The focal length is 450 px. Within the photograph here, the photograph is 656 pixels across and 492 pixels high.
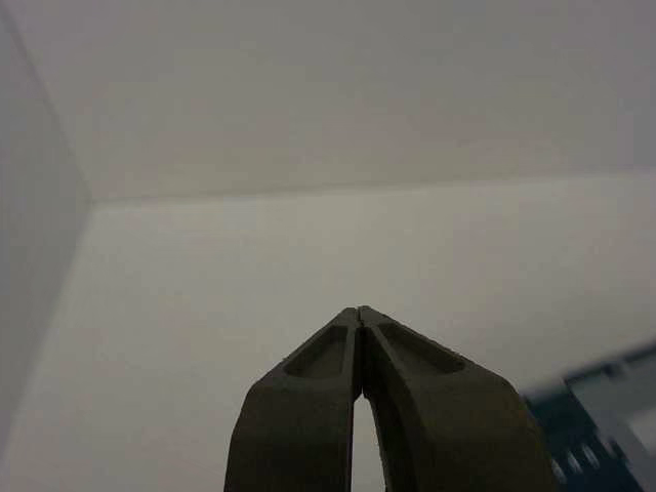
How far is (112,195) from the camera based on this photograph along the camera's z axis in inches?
23.57

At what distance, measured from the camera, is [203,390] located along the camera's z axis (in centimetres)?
42.8

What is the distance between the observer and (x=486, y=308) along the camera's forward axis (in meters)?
0.484

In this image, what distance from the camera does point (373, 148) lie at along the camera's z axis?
22.55 inches

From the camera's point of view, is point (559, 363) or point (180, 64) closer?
point (559, 363)

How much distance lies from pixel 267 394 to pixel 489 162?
0.585 m

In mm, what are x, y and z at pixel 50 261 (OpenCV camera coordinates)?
(-311, 18, 496)

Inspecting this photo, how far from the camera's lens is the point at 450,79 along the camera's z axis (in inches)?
20.24

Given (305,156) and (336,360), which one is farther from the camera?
(305,156)

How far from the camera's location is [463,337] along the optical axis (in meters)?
0.460

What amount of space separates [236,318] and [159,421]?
12.6cm

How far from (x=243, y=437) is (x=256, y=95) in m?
0.493

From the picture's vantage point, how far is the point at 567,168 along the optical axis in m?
0.615

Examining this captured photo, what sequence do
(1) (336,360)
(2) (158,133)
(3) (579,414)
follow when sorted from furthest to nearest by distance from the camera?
(2) (158,133)
(3) (579,414)
(1) (336,360)

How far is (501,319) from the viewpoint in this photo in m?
0.475

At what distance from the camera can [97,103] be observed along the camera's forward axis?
1.667 feet

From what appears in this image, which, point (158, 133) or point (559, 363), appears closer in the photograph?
point (559, 363)

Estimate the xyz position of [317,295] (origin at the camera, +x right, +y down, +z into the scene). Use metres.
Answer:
(-0.012, 0.056, 0.496)

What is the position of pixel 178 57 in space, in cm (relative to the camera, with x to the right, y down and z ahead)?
(-16.2, -20.4, 48.0)

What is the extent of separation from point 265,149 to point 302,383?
50.7 cm

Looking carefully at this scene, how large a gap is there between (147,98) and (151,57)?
0.164ft

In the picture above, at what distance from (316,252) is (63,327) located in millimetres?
288

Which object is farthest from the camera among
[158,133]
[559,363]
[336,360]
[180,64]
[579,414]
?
[158,133]
